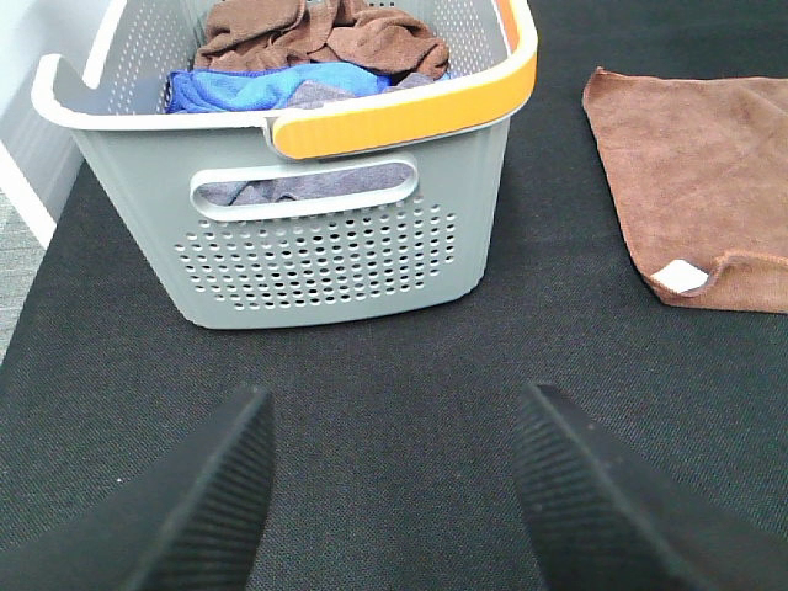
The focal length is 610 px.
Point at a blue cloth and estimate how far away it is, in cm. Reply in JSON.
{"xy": [201, 91], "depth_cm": 48.2}
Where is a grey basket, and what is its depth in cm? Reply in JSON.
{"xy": [398, 249], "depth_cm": 37.8}
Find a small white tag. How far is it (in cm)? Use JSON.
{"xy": [680, 276], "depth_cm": 44.3}
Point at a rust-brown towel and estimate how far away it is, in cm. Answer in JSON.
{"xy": [693, 150], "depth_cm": 53.1}
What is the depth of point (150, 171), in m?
0.311
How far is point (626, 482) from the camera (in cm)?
8.2
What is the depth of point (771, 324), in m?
0.420
